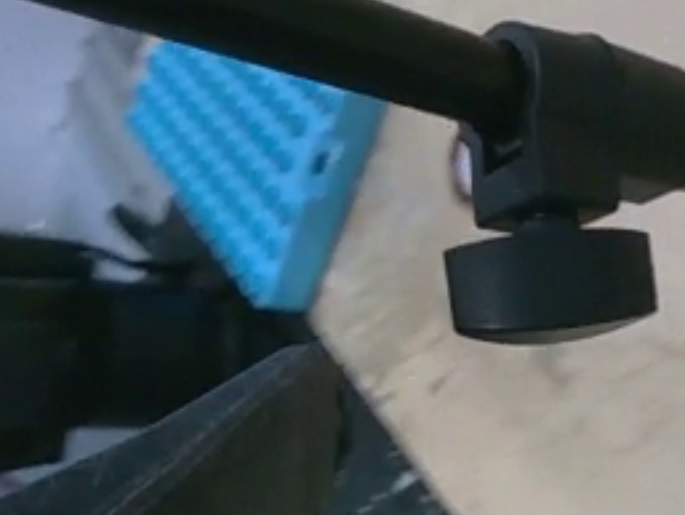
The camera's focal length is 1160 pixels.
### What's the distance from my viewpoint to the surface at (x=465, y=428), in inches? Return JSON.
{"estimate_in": 15.7}

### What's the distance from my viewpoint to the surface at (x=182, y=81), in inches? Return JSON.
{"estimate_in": 22.9}

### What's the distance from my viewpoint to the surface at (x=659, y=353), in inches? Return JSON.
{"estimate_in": 12.7}

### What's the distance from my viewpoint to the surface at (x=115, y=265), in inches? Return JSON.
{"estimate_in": 20.4}

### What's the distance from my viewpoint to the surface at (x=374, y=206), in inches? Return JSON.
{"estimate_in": 18.3}

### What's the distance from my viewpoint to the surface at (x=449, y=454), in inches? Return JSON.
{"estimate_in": 15.9}

